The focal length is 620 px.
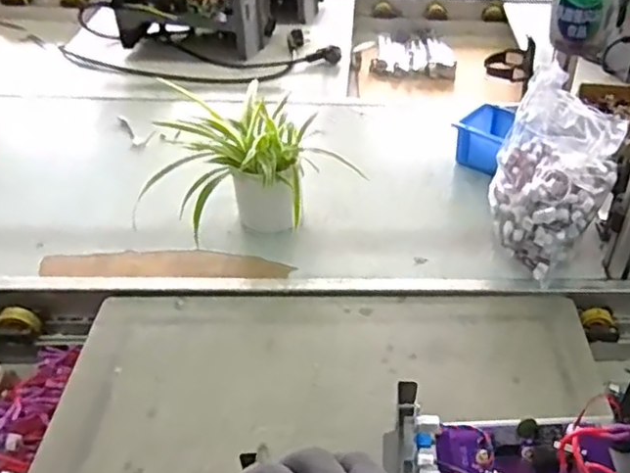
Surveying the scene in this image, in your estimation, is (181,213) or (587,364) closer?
(587,364)

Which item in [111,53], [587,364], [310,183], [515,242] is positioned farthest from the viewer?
[111,53]

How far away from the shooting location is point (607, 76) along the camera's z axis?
1.302 meters

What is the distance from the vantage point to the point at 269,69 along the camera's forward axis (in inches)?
54.88

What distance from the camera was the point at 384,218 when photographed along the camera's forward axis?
93.3 cm

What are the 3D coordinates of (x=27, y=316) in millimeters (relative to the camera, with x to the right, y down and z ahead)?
(-352, 107, 855)

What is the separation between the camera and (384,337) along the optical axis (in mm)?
747

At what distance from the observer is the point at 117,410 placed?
0.702 metres

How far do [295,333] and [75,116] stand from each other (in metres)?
0.670

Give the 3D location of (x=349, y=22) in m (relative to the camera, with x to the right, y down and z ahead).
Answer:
(0.102, -0.535, 1.643)

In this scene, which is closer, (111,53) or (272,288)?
(272,288)

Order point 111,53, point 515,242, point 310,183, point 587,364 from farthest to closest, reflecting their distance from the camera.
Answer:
point 111,53
point 310,183
point 515,242
point 587,364

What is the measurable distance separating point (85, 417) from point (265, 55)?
0.940 metres

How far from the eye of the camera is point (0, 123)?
121.9 centimetres

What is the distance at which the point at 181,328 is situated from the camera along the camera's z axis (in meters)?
0.790

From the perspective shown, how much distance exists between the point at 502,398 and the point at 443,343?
106 millimetres

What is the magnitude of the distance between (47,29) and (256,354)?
1.395 m

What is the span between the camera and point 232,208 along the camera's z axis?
37.98 inches

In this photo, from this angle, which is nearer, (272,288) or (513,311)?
(513,311)

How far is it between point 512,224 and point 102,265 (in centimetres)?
54.4

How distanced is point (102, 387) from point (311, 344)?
9.19 inches

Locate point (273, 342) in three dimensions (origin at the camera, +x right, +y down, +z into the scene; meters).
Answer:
(-0.045, 0.131, 0.766)

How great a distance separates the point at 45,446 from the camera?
2.195ft
